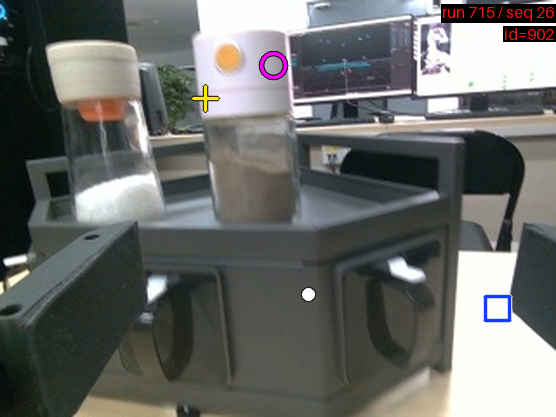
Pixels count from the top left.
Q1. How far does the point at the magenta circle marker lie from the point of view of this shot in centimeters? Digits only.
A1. 22.7

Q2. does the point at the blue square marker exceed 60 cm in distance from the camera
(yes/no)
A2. no

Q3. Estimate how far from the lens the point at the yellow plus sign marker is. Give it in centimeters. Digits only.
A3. 23.2

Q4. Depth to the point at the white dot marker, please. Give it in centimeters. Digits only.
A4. 19.2

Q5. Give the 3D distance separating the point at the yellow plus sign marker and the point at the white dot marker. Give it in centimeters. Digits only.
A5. 13.2

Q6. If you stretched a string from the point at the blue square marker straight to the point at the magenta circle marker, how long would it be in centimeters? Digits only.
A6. 28.9

